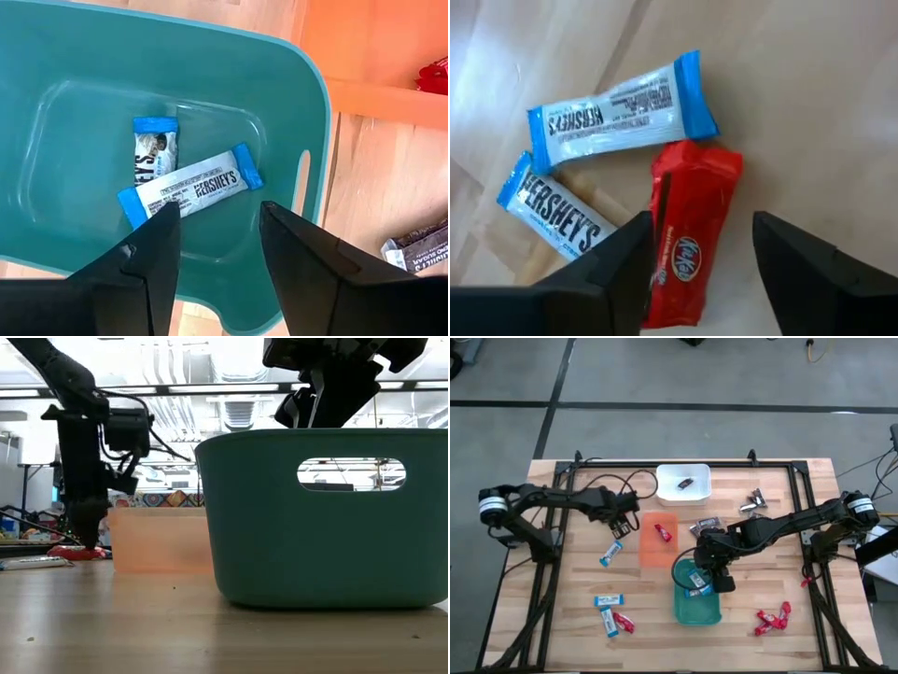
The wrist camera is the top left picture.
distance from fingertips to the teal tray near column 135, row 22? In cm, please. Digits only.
11.3
